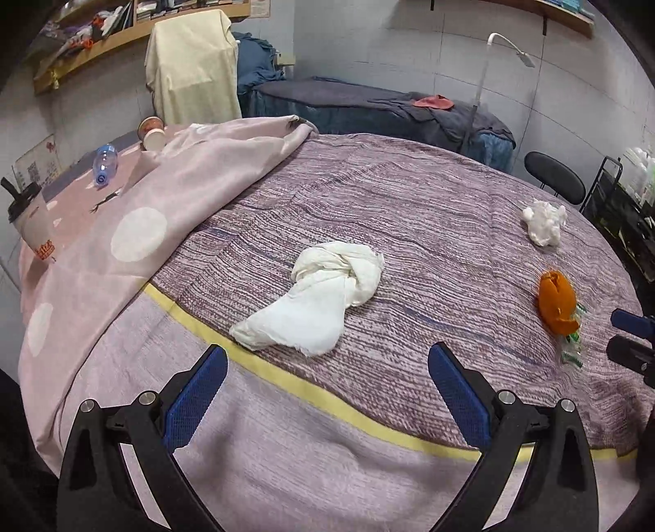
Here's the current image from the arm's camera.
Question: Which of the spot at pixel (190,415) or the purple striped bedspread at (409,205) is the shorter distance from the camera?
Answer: the spot at pixel (190,415)

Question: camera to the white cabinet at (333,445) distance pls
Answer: I don't see the white cabinet anywhere in the frame.

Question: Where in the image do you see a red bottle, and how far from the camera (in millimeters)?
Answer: I can't find the red bottle in this picture.

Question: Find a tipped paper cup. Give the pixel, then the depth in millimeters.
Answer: (152,133), 449 mm

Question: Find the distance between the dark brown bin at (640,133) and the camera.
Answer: The camera can't see the dark brown bin from here.

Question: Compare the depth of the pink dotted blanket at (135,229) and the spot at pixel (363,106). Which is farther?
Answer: the spot at pixel (363,106)

